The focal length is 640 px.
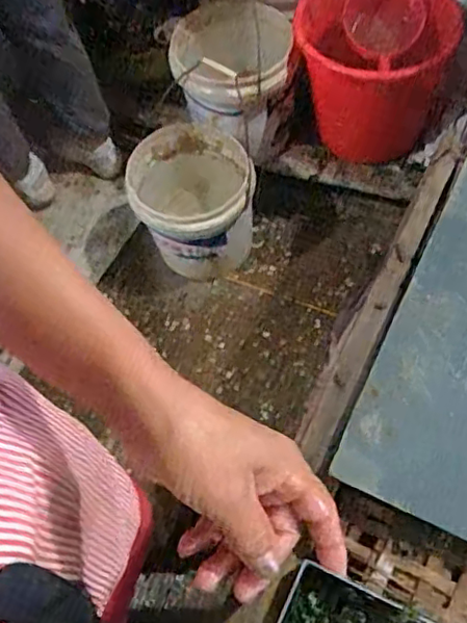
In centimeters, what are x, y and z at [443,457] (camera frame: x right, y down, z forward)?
(12.9, 8.9, 37.4)

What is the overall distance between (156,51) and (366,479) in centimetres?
150.6

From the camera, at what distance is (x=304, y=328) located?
59.82 inches

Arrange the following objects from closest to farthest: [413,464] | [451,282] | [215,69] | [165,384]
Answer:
[165,384] → [413,464] → [451,282] → [215,69]

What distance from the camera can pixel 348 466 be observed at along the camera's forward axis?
0.376m

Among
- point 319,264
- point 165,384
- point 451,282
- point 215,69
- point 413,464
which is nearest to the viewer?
point 165,384

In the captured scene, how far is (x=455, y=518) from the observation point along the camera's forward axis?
35.5 cm

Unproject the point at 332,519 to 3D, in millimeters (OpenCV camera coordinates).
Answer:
(58, 120, 357)

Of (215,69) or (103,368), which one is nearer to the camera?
(103,368)

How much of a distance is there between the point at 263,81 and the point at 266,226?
17.73 inches

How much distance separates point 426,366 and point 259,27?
1250 mm

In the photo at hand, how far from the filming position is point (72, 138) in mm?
1735

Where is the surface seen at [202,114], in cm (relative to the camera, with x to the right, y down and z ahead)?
(-6.4, -44.3, 147.4)

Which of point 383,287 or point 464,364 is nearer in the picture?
point 464,364

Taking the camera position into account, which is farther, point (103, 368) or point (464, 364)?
point (464, 364)

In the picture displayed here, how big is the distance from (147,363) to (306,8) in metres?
1.315

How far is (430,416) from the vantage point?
15.21 inches

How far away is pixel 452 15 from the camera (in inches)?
53.64

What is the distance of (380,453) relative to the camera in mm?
379

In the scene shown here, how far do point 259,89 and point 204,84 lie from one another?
4.65 inches

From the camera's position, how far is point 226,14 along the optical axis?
1500 millimetres

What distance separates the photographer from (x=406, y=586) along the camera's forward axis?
0.362m

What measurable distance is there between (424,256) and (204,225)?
998mm
